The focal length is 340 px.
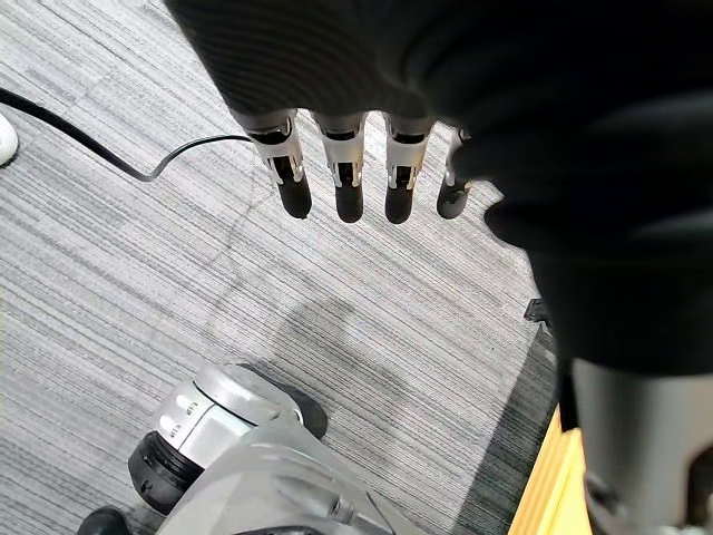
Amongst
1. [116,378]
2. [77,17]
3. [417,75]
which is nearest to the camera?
[417,75]

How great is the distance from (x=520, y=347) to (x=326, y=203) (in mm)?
493

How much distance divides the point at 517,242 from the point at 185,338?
560 millimetres

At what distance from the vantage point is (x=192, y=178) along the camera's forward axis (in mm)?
567

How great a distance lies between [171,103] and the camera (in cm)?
57.8

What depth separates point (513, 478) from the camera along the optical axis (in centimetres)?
64.1

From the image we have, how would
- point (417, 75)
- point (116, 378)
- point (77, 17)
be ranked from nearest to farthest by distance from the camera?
point (417, 75)
point (116, 378)
point (77, 17)

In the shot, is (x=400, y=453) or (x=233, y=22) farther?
(x=400, y=453)

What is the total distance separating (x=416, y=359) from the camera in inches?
24.79

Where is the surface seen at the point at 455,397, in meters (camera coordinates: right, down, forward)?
(0.165, 0.225, 0.639)

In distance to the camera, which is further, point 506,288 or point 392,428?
point 506,288

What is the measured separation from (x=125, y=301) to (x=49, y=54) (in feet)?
1.397

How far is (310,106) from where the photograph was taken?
3.52 inches

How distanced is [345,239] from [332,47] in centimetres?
56.5

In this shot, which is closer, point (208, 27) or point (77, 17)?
point (208, 27)

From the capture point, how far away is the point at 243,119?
0.102 m

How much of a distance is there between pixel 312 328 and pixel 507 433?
43.0 cm

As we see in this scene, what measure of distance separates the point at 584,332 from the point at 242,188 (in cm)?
61.0

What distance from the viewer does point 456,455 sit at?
0.619 metres

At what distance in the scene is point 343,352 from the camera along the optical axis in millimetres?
590

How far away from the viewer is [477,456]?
0.631m

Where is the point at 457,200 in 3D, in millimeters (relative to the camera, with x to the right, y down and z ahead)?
(41, -36, 157)

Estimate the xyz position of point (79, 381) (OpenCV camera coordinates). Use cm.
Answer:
(-40.5, 14.5, 47.1)
